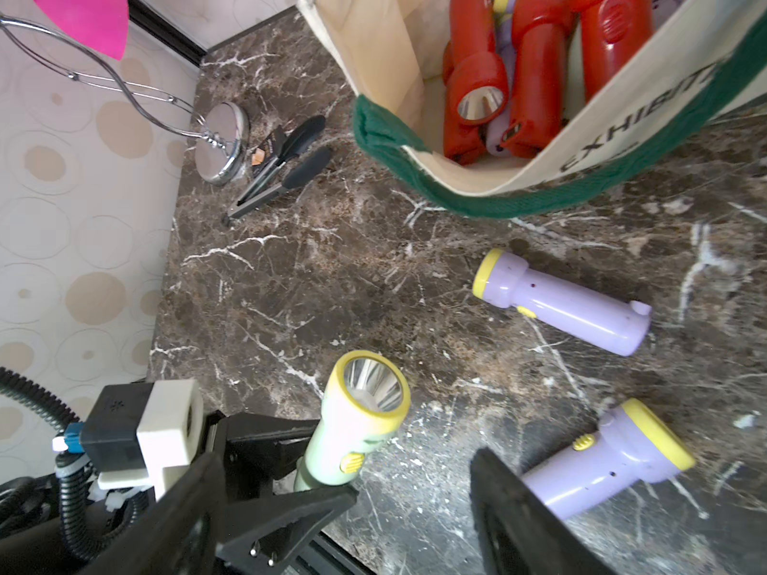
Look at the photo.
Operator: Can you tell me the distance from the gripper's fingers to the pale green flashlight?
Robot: Roughly 0.067 m
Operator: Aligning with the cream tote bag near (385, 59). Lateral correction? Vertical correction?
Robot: Right by 0.029 m / up by 0.124 m
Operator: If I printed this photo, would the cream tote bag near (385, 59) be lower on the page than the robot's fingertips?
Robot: No
